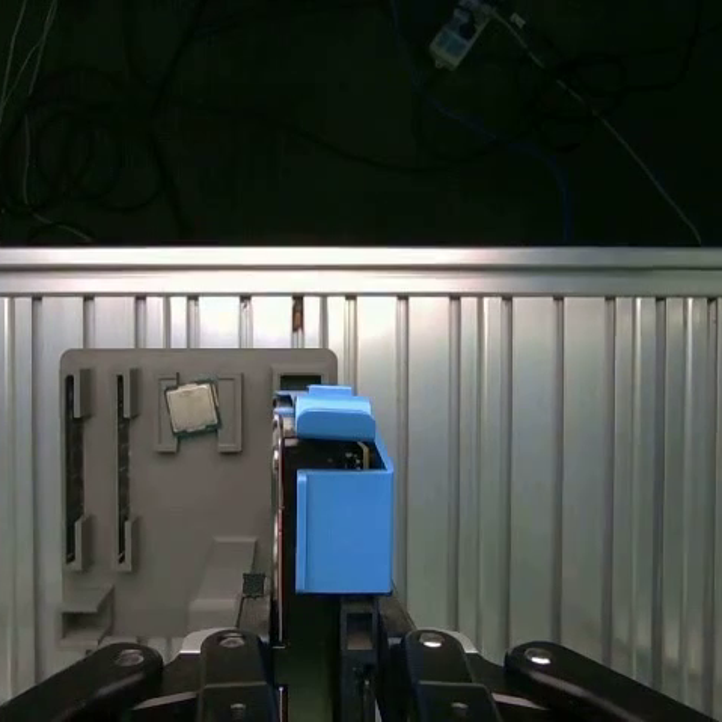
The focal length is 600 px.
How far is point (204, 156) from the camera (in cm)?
126.4
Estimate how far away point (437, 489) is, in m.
0.454
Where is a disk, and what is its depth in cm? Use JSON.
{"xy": [339, 504], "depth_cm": 11.7}
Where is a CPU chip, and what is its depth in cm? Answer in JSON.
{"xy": [193, 407], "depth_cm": 43.1}
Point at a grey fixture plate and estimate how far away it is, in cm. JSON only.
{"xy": [133, 588], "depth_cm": 44.7}
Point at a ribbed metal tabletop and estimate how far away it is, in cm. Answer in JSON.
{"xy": [562, 452], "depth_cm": 45.3}
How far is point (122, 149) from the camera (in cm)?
126.8
